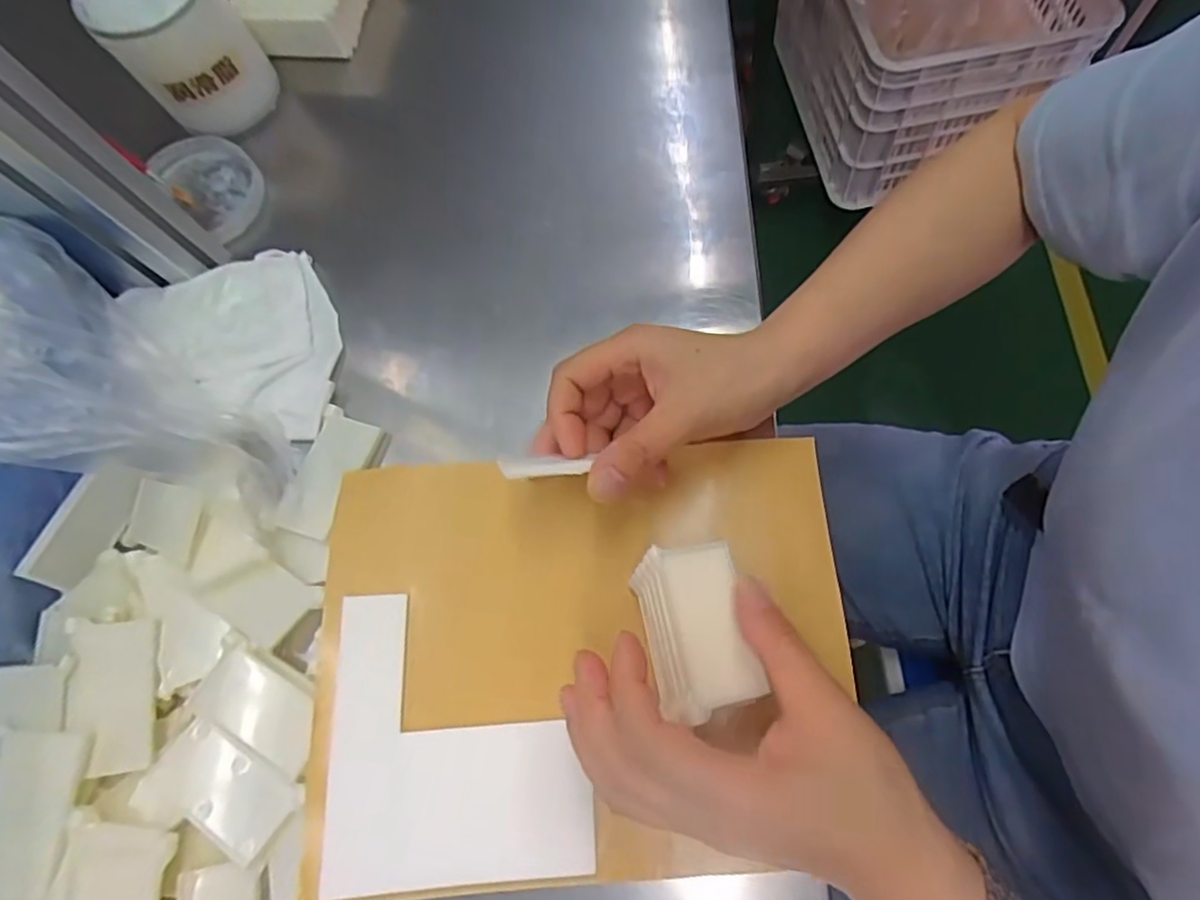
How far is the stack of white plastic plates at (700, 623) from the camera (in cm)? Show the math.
Edges: (655, 545), (708, 724)
Actual span ≈ 8.8 cm
Span in the image = √((708 - 655)² + (724 - 545)²) = 187 px
Focal length ≈ 670 px
Depth = focal length · actual span / span in the image = 670 · 8.8 / 187 = 31.5 cm
